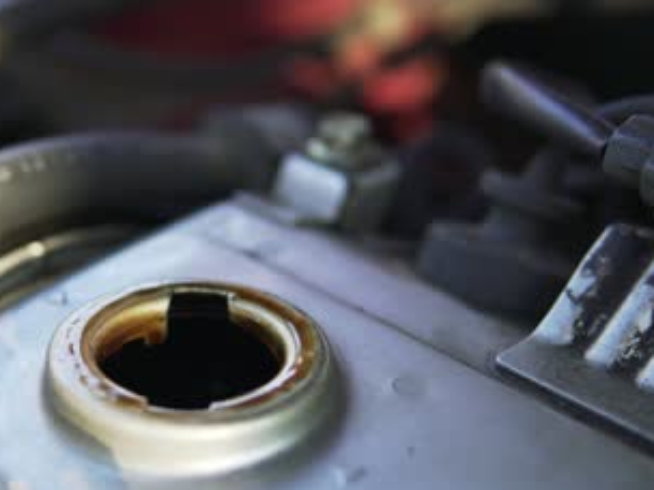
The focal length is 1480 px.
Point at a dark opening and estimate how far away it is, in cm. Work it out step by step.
Location: (194, 357)
Edge pixels: (102, 370), (267, 347)
Apparent size = √((267 − 102)² + (370 − 347)²) = 167 px
Real size ≈ 2.9 cm
Depth = focal length × real size / apparent size = 1480 × 2.9 / 167 = 25.7 cm
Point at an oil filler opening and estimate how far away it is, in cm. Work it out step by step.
Location: (190, 377)
Edge pixels: (46, 375), (332, 377)
Apparent size = √((332 − 46)² + (377 − 375)²) = 286 px
Real size ≈ 4.8 cm
Depth = focal length × real size / apparent size = 1480 × 4.8 / 286 = 24.8 cm
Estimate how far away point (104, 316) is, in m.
0.254
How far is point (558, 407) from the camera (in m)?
0.251
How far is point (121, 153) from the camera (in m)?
0.323
